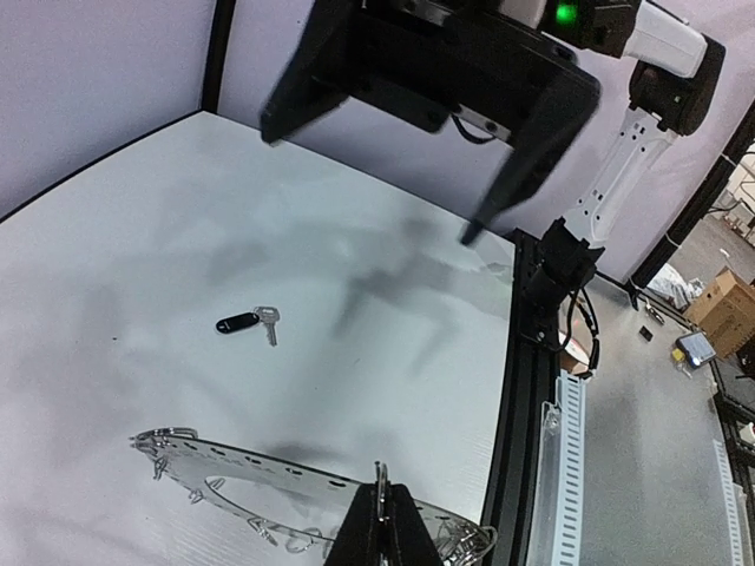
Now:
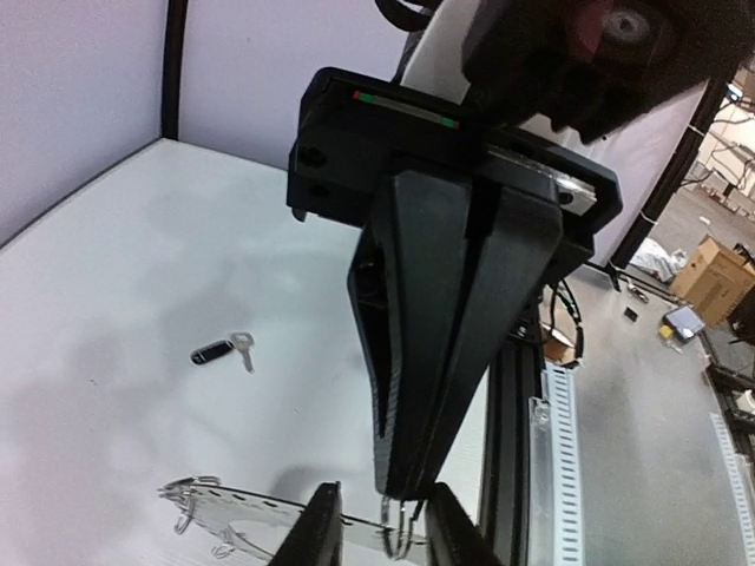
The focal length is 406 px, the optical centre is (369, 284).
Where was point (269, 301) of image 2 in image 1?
[298, 279]
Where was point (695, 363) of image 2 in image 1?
[703, 389]
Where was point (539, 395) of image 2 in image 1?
[552, 400]
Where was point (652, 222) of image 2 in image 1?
[676, 245]
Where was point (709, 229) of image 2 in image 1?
[728, 261]
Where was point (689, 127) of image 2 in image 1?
[722, 156]
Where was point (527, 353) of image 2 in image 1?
[544, 358]
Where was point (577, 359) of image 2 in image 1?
[591, 370]
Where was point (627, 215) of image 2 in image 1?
[650, 235]
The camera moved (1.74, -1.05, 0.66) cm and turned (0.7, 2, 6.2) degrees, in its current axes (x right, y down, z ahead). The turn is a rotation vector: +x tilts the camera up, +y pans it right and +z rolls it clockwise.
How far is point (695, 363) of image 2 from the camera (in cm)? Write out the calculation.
In image 1: (703, 389)
Lens distortion: too large to triangulate
Depth by eye ≈ 60.3 cm
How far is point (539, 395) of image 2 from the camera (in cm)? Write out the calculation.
In image 1: (552, 400)
Lens distortion: too large to triangulate
Depth by eye ≈ 47.0 cm
